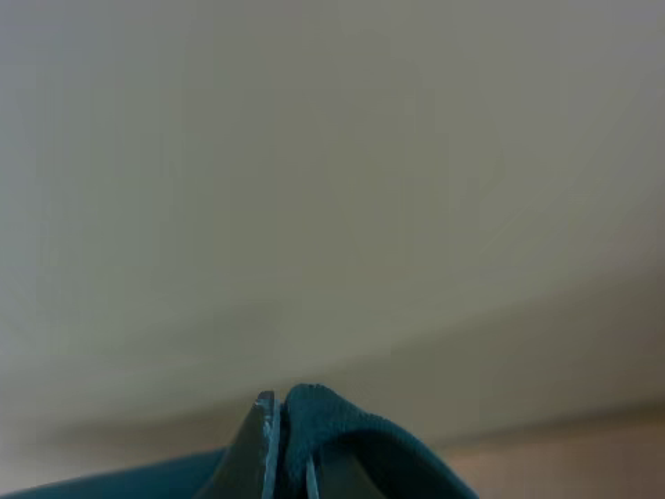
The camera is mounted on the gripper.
Checking: how far is pixel [324, 186] from my camera right now?
28.0 cm.
How far off is pixel [148, 201] from whoever took this picture?
27.6 cm.
Does pixel [424, 247] lie farther from the camera than pixel [121, 370]? (Y/N)
N.
Range to pixel [502, 68]?
24.2 cm.
Say which is more distant from the camera: pixel [560, 58] or pixel [168, 323].
Pixel [168, 323].
